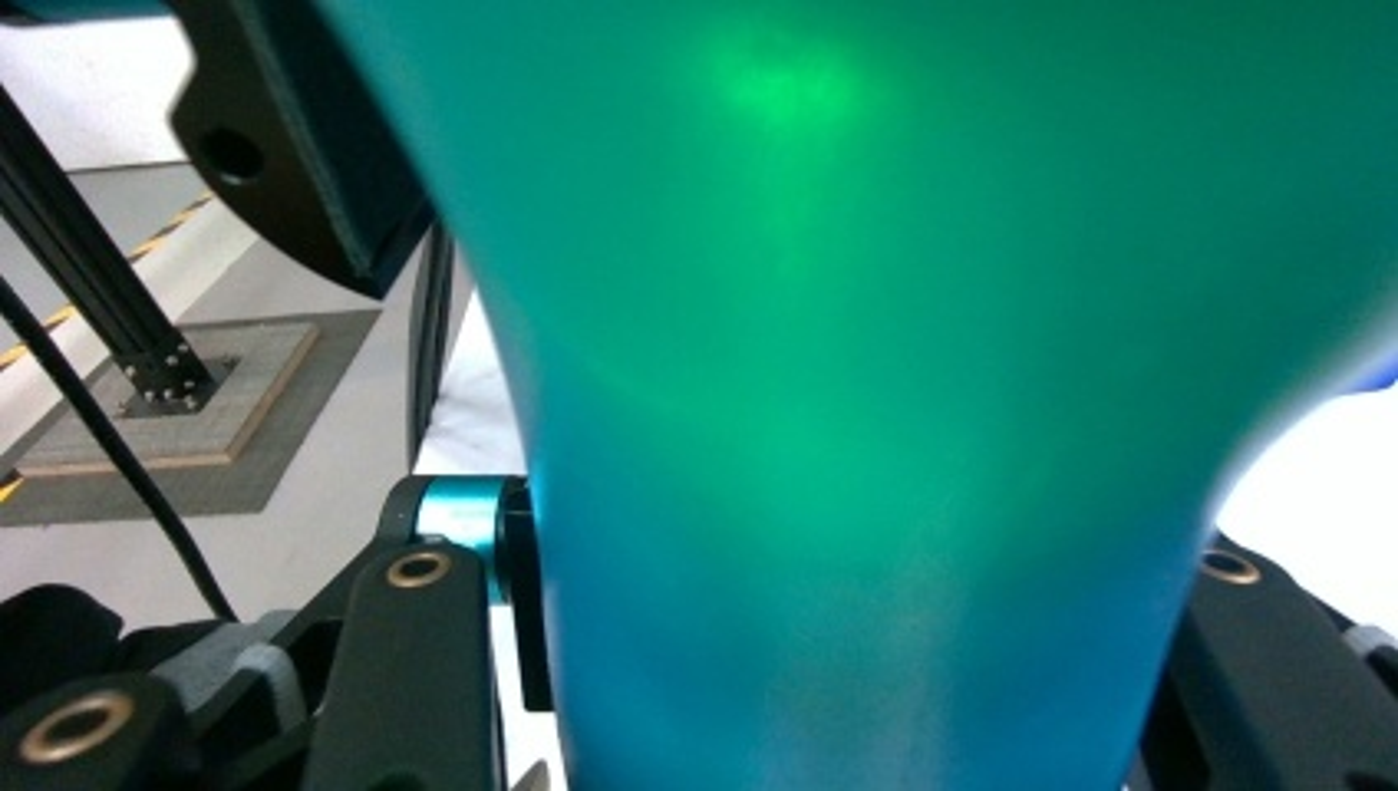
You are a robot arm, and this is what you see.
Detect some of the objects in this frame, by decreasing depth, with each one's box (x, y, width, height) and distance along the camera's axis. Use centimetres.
- dark gray mat: [0, 310, 379, 217]; 131.7 cm
- black metal post: [0, 86, 214, 323]; 120.0 cm

